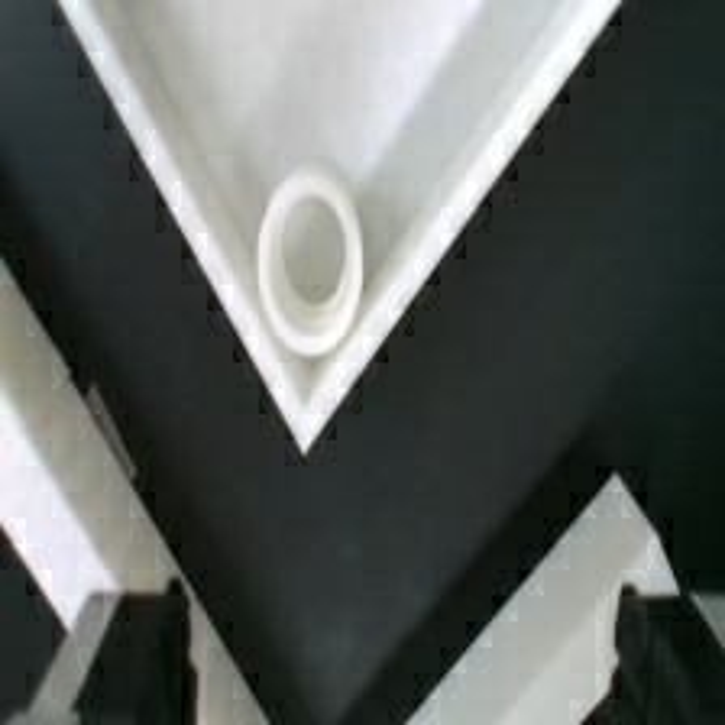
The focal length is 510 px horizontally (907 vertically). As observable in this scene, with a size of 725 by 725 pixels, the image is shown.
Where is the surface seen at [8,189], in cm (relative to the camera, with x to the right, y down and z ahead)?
(-12.5, -3.3, 17.8)

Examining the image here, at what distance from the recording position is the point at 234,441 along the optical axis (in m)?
0.197

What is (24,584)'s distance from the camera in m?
0.204

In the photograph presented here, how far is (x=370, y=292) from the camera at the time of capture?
0.577 feet

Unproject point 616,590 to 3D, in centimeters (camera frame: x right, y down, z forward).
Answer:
(8.8, 4.6, 18.1)

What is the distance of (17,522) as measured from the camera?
168mm

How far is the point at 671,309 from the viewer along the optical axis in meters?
0.195

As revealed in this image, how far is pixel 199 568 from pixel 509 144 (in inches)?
5.81

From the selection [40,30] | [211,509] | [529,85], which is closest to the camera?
[529,85]

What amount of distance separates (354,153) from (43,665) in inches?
6.82

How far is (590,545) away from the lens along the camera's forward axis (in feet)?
0.628

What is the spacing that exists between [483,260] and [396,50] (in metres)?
0.053

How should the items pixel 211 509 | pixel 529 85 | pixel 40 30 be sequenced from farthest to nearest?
1. pixel 211 509
2. pixel 40 30
3. pixel 529 85

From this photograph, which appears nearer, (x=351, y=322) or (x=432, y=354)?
(x=351, y=322)

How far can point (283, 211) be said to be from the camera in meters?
0.159

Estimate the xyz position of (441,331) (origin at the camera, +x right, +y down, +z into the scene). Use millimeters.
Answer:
(28, -5, 193)

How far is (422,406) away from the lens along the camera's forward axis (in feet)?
0.648

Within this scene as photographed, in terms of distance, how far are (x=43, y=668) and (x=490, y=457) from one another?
18.9 cm

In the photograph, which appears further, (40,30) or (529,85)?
(40,30)

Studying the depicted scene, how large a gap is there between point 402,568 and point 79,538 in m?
0.118

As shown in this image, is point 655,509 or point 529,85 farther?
point 655,509

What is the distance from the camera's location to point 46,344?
0.600 ft

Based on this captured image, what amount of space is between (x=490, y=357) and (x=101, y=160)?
0.476ft
